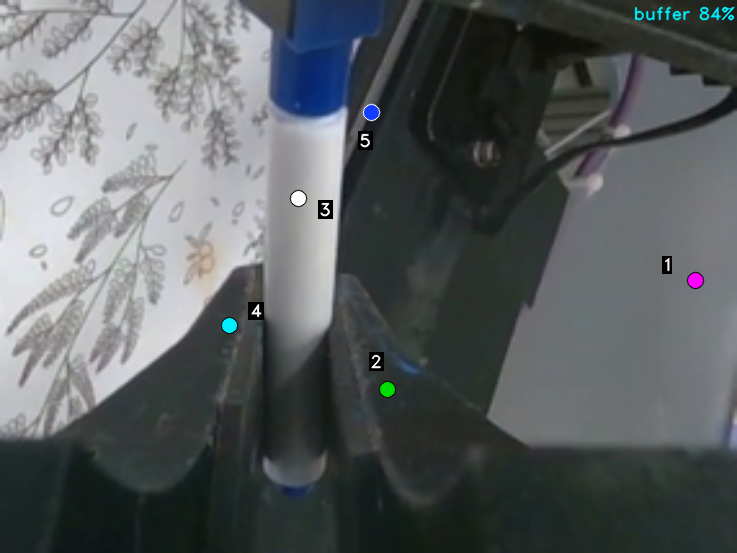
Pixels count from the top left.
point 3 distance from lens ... 10.4 centimeters
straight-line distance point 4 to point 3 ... 2.1 centimeters
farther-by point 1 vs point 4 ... 44.2 centimeters
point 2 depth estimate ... 9.3 centimeters
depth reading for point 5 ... 31.0 centimeters
